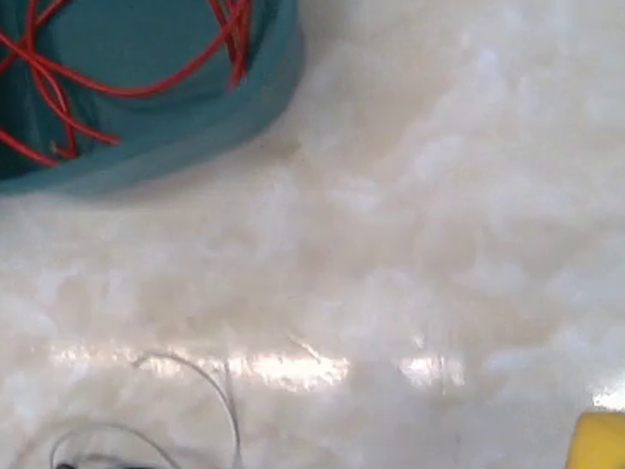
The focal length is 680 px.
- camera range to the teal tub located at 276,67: 0.22 m
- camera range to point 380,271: 0.27 m
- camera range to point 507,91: 0.27 m
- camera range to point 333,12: 0.29 m
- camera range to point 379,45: 0.28 m
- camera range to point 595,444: 0.10 m
